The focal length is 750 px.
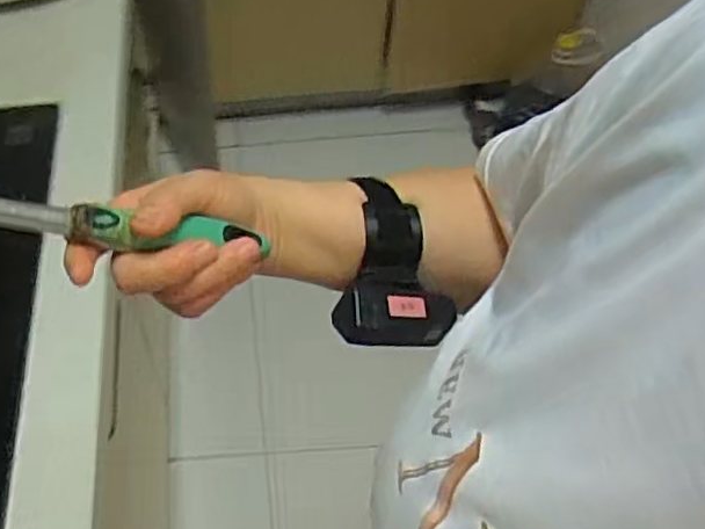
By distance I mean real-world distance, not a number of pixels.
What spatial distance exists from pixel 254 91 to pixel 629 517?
1.803m

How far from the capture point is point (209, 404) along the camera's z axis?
152.0 centimetres

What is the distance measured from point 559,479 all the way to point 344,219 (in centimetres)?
20.8

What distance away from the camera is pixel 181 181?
39.5 cm

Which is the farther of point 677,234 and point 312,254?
point 312,254

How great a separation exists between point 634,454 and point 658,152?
102 mm

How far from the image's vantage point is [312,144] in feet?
6.712

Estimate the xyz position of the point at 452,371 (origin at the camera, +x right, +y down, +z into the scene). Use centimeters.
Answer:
(4.4, 5.0, 37.5)

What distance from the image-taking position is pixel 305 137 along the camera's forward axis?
2.025 m

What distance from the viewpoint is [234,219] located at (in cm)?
41.0

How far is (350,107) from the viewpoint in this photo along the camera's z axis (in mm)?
2043

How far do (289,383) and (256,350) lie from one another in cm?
9.6

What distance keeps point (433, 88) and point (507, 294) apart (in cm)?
172.9

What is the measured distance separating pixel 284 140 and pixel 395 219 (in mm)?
1587

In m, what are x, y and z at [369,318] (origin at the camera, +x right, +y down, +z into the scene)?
(0.007, 0.031, 0.453)

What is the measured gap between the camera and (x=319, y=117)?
2.031 m

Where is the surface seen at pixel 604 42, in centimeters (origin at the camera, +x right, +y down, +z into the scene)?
(57.7, -52.8, 186.4)

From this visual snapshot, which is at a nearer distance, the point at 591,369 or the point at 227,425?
the point at 591,369

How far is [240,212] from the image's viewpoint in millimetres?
414

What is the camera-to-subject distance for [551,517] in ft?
0.972

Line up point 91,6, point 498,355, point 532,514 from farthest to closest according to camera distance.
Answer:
point 91,6, point 498,355, point 532,514

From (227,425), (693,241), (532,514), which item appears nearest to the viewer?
(693,241)

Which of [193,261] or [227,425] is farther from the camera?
[227,425]
